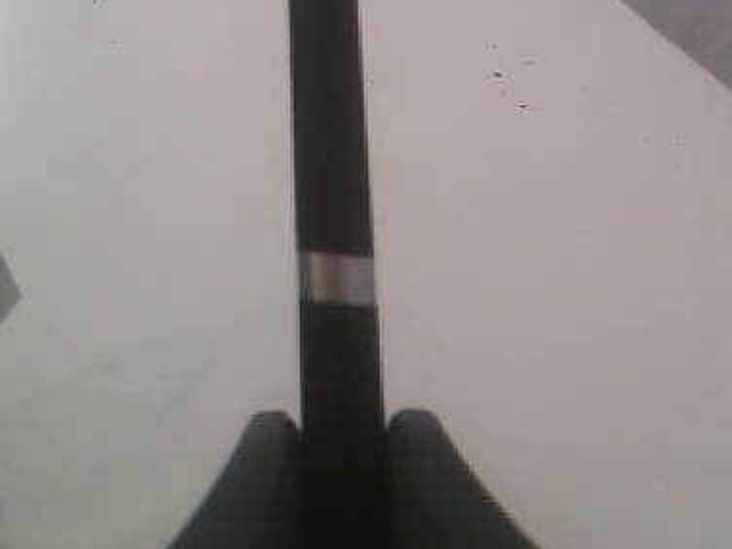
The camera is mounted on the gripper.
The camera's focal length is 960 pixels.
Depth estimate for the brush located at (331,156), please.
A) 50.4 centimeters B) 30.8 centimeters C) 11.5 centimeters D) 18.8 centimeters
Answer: C
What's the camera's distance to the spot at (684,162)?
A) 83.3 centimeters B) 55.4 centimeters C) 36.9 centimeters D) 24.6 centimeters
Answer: C
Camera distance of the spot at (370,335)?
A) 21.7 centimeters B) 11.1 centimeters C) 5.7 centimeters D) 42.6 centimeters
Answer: B
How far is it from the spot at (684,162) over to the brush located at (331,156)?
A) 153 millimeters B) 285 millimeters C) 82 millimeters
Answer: B
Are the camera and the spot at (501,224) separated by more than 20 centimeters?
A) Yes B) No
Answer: A
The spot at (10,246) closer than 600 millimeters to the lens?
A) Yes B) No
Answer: A
